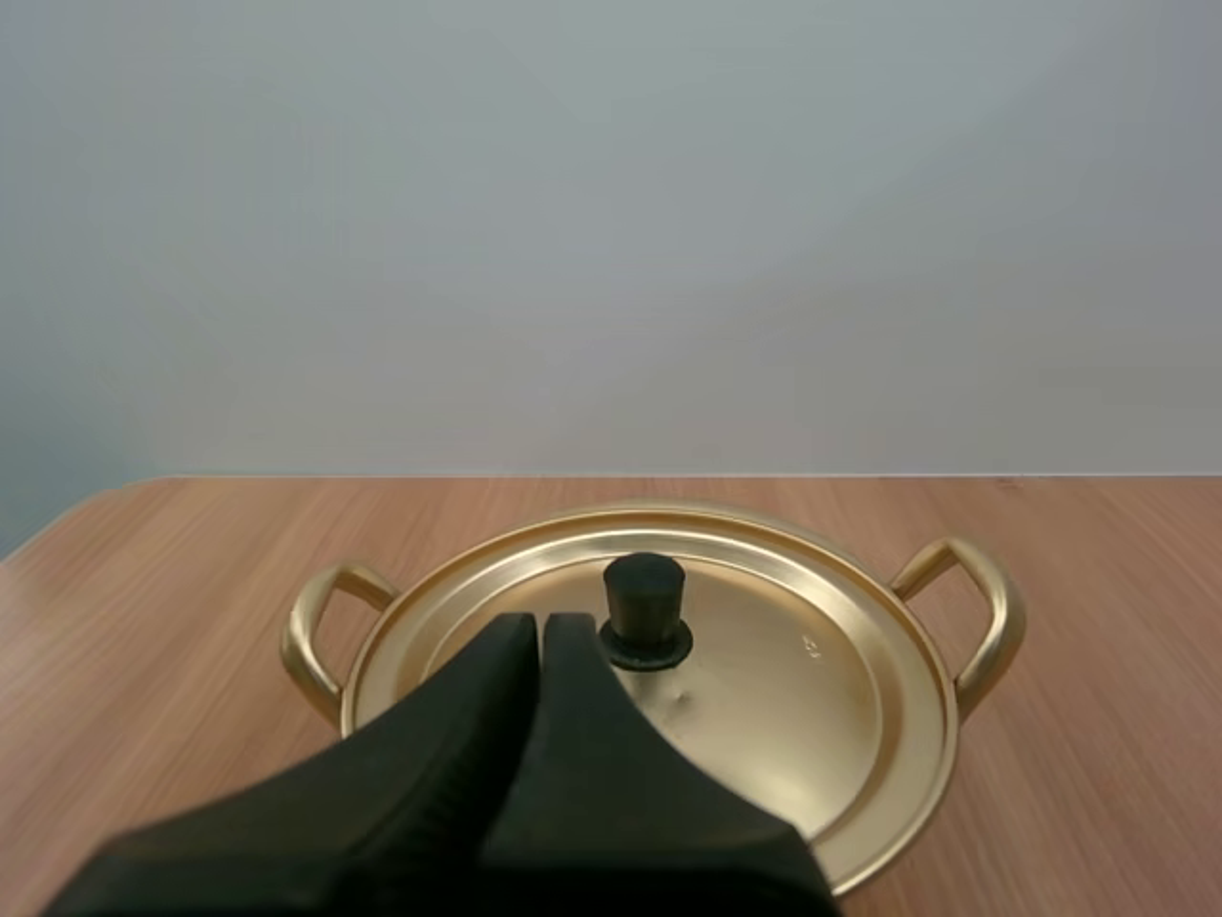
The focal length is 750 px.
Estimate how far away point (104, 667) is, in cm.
32.3
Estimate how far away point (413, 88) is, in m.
0.346
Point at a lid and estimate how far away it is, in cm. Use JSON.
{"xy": [799, 686], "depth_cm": 20.9}
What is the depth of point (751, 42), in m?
0.330
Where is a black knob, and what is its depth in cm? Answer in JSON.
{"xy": [646, 639], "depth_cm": 20.5}
